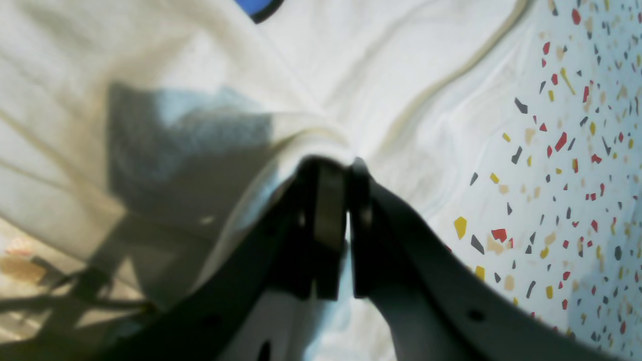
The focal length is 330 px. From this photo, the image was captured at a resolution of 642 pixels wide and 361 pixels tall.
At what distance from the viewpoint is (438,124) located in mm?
183

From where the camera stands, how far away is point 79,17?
104mm

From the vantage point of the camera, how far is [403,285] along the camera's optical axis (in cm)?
7.1

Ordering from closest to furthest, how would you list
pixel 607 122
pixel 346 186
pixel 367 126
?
pixel 346 186 < pixel 367 126 < pixel 607 122

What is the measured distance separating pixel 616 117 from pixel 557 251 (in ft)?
0.511

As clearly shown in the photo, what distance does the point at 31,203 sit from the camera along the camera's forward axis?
3.92 inches

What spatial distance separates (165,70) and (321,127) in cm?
5.9

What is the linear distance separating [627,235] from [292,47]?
386 millimetres

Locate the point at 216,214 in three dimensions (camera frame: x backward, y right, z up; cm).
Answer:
(-11.3, -3.5, -1.1)

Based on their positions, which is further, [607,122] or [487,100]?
[607,122]

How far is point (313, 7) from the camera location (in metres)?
0.141

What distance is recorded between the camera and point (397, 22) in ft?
0.541

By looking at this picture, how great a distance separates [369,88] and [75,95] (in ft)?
0.369

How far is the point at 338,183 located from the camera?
95 millimetres

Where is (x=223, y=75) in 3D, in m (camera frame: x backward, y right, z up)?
(-0.124, -0.035, 0.039)

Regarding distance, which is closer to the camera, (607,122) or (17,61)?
(17,61)

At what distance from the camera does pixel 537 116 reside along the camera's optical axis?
0.231m

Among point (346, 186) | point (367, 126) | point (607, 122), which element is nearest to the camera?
point (346, 186)

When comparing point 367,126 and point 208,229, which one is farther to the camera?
point 367,126

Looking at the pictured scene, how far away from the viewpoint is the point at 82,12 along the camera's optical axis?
0.341 ft

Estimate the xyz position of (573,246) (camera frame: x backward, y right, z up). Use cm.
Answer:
(-26.4, 21.3, -5.5)

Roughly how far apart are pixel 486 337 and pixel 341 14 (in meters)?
0.140

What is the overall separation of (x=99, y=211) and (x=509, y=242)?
0.757 feet
